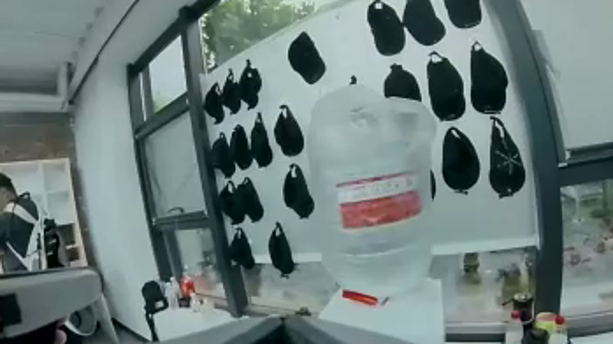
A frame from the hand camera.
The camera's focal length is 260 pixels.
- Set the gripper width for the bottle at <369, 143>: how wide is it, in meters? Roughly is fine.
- 0.27 meters
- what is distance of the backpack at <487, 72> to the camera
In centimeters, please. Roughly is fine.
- The camera is 80 centimeters from the backpack at <487, 72>.
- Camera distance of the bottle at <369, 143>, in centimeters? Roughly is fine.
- Around 52 centimeters.
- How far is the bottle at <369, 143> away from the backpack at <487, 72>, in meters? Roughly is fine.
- Roughly 0.72 meters in a straight line.
